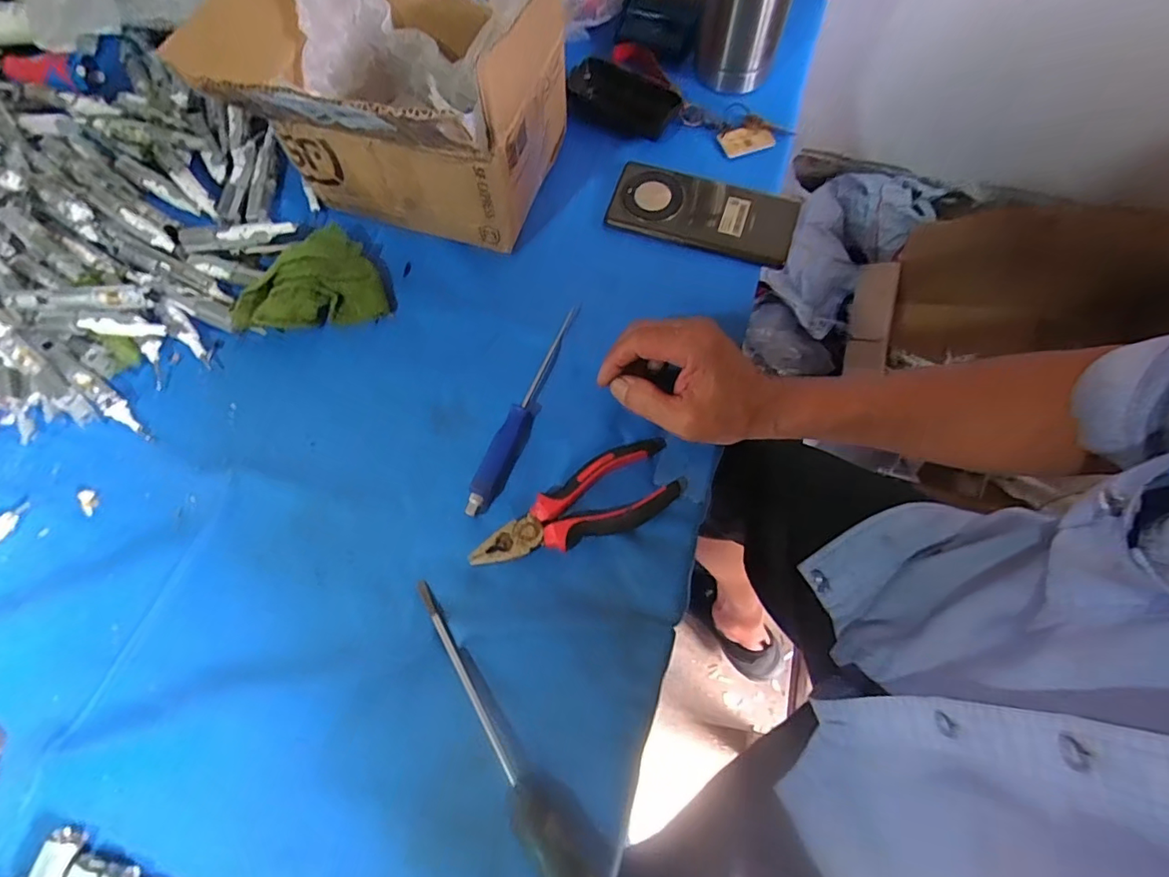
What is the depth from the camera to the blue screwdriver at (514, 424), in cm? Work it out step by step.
Edges: (578, 306), (470, 517)
True size across the view ≈ 18.6 cm
Apparent size = sqrt((578 - 470)^2 + (517 - 306)^2) = 237 px
Focal length ≈ 540 px
Distance from the camera = focal length * true size / apparent size = 540 * 18.6 / 237 = 42.4 cm
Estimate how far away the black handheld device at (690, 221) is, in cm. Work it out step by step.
Edges: (613, 192), (792, 237)
True size across the view ≈ 16.6 cm
Apparent size = sqrt((792 - 613)^2 + (237 - 192)^2) = 185 px
Distance from the camera = focal length * true size / apparent size = 540 * 16.6 / 185 = 48.5 cm
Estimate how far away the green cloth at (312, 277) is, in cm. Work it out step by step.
Edges: (231, 311), (394, 298)
True size across the view ≈ 14.1 cm
Apparent size = sqrt((394 - 231)^2 + (311 - 298)^2) = 164 px
Distance from the camera = focal length * true size / apparent size = 540 * 14.1 / 164 = 46.4 cm
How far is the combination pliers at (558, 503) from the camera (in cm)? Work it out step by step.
Edges: (470, 562), (684, 482)
True size across the view ≈ 16.8 cm
Apparent size = sqrt((684 - 470)^2 + (562 - 482)^2) = 228 px
Distance from the camera = focal length * true size / apparent size = 540 * 16.8 / 228 = 39.8 cm
